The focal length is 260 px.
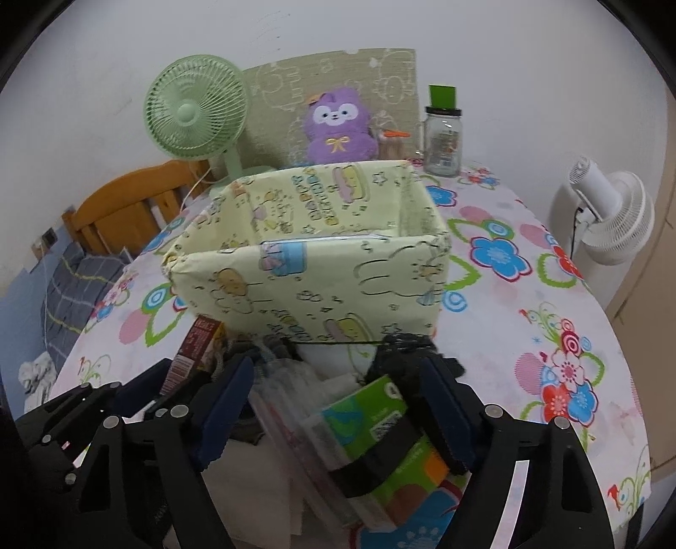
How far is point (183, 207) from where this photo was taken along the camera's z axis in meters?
0.691

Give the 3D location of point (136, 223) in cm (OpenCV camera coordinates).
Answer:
(-72.0, -23.8, 71.4)

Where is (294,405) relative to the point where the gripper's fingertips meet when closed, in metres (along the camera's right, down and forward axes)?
(-0.024, 0.028, 0.004)

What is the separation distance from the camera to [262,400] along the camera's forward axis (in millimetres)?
137

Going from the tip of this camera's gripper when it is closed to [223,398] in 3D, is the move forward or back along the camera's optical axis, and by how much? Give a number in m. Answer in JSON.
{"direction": "back", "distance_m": 0.048}

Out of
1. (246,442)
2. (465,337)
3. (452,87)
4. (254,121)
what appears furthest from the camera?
(254,121)

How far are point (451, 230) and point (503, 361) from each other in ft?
0.626

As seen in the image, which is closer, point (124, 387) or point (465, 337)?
point (124, 387)

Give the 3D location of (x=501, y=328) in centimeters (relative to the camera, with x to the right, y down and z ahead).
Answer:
(14.4, 3.4, 19.1)

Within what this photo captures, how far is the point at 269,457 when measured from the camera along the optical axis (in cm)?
12.4

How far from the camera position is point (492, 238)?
28.4 cm

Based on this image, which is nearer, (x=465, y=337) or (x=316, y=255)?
(x=316, y=255)

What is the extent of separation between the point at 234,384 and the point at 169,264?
111 millimetres

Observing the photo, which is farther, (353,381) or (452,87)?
(452,87)

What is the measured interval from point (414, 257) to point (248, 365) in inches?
3.99

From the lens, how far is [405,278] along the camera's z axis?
14.9 cm

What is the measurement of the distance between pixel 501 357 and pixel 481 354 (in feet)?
0.060

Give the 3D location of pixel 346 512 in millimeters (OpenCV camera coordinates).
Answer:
(5, 112, 95)

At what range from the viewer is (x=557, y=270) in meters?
0.228

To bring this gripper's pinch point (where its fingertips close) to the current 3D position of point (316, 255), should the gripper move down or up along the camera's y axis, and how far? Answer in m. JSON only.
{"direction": "up", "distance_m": 0.055}

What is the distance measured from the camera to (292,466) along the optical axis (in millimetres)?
111

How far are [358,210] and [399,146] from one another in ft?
1.021

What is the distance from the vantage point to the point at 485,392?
0.510ft

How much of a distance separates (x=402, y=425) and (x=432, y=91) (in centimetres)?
50.8

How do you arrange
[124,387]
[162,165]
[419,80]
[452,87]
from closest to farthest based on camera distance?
[124,387] < [452,87] < [419,80] < [162,165]

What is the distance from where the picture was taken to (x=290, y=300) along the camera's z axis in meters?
0.168

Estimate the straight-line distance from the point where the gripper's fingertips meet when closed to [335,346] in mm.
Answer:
76
